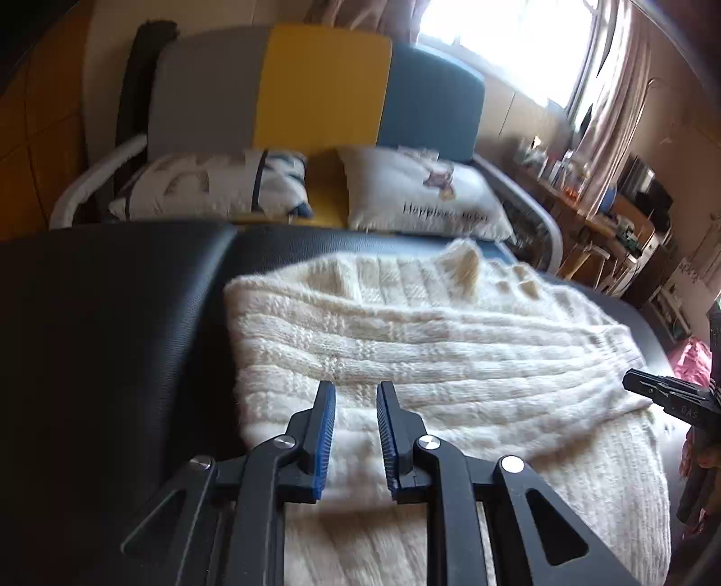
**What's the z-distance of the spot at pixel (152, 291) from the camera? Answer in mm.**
187

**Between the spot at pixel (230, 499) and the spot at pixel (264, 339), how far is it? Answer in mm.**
89

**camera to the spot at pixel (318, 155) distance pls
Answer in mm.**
735

